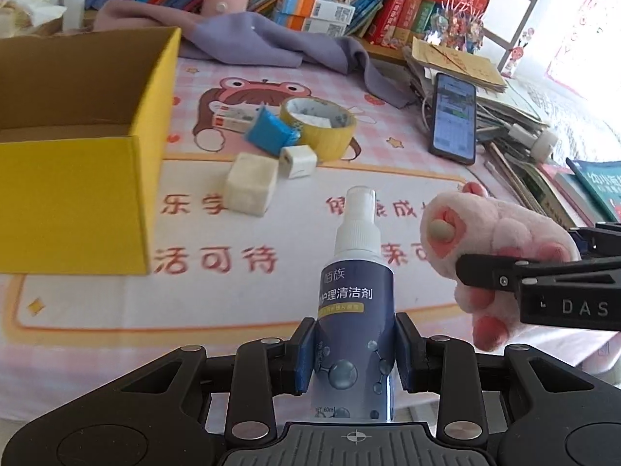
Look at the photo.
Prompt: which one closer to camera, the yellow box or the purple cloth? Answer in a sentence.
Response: Of the two, the yellow box and the purple cloth, the one nearest the camera is the yellow box.

